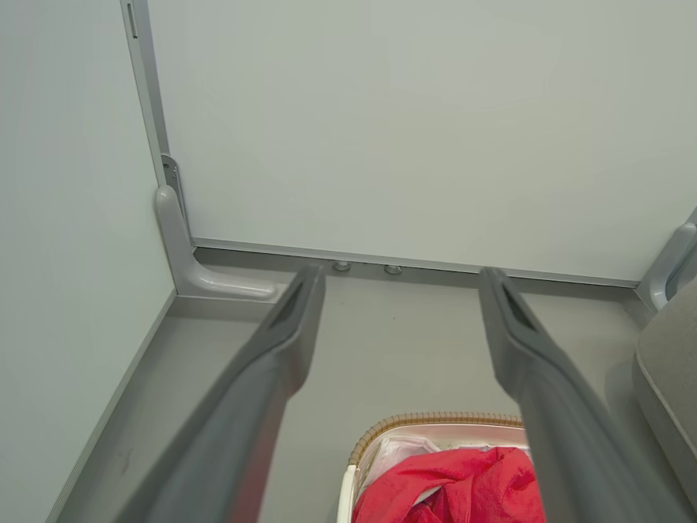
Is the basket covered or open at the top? It is open at the top.
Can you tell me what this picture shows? Two grey gripper fingers reach over a light-rimmed basket holding red fabric, in a corner enclosed by pale panels with grey supports.
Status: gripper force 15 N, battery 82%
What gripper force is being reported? 15 N
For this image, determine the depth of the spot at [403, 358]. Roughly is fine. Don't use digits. six hundred fifty-two millimetres
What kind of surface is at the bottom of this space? It is a plain, smooth grey floor.
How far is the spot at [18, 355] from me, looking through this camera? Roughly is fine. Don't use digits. three hundred twenty-six millimetres
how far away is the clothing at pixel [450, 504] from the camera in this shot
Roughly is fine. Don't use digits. three hundred forty-nine millimetres
